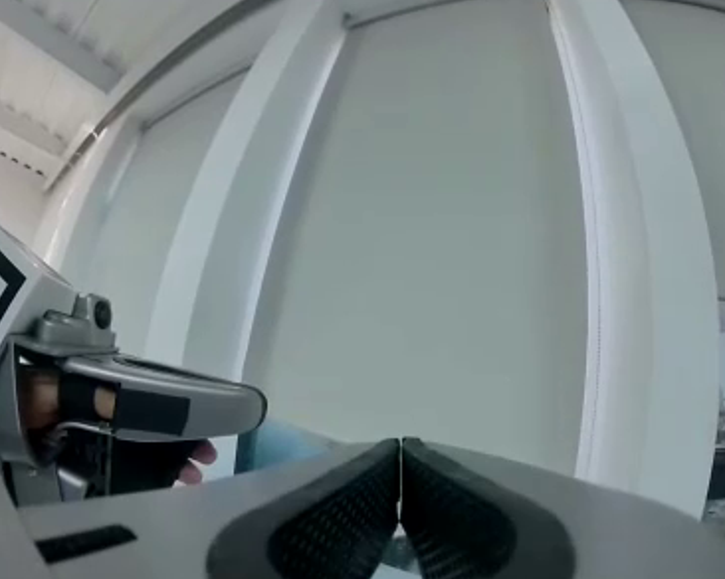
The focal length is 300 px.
The estimated depth of the lowered roller blind at (426, 227) from the camera is 57.6 centimetres.
Point (446, 381) appears at a camera distance of 47.9 centimetres.
The distance from the camera to point (668, 217) comes out to 23.1 centimetres.
Taking depth into account, point (409, 244) and the lowered roller blind at (426, 227) are 5.1 centimetres apart.
From where the picture was taken, point (341, 215) is about 68.3 centimetres away.
Point (189, 236) has a depth from the camera of 68.3 centimetres.
